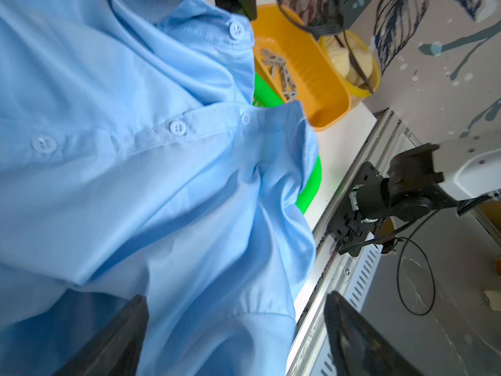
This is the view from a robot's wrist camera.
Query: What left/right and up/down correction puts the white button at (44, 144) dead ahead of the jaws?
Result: 0.117 m left; 0.049 m up
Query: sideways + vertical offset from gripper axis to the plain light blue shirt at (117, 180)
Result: 0.075 m left; 0.027 m up
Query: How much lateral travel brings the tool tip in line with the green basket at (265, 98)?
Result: 0.046 m right
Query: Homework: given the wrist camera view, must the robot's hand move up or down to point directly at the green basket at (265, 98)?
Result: Up
